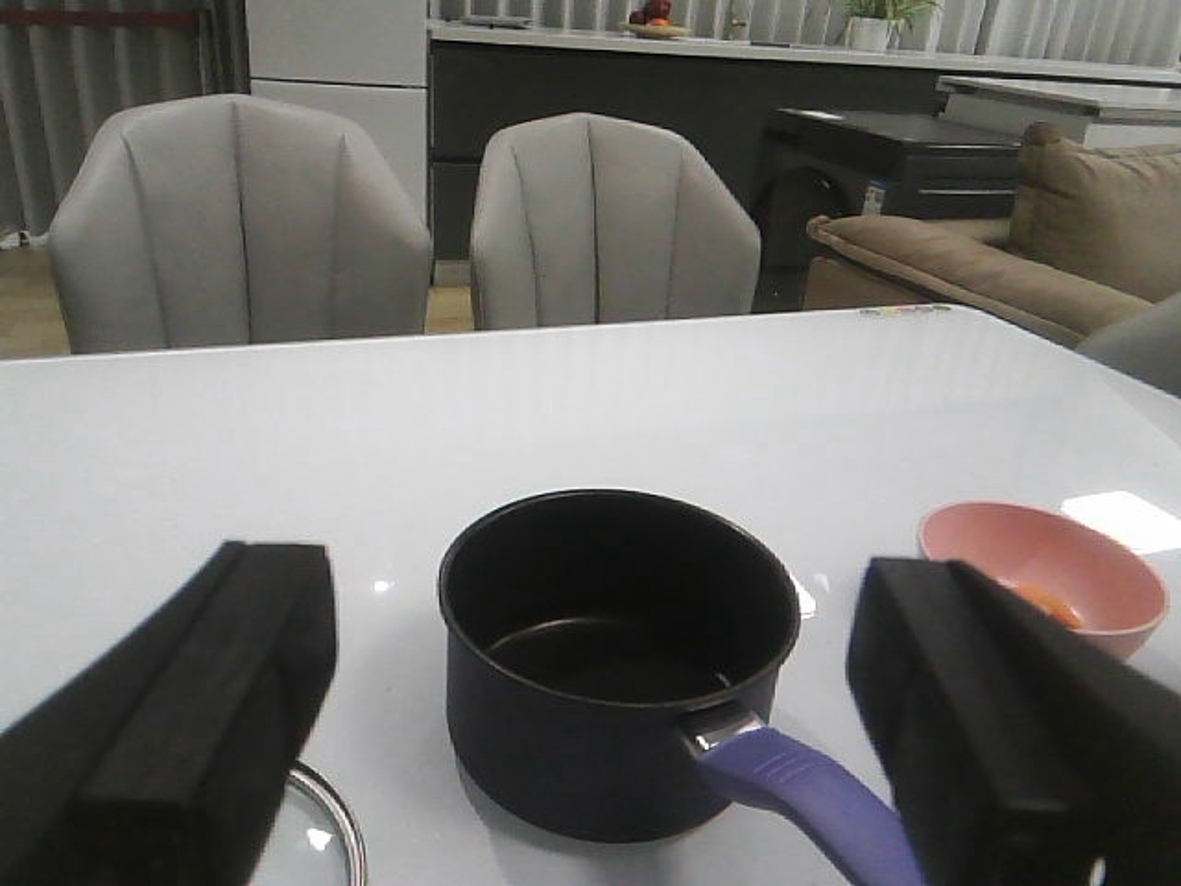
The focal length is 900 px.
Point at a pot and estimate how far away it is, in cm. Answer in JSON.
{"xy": [624, 626], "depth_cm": 52.1}
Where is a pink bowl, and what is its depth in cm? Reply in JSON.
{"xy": [1023, 545], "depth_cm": 57.4}
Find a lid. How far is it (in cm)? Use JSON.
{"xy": [314, 848], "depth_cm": 38.4}
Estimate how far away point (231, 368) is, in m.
0.827
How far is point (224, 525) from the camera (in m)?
0.598
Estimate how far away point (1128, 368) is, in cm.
99.5
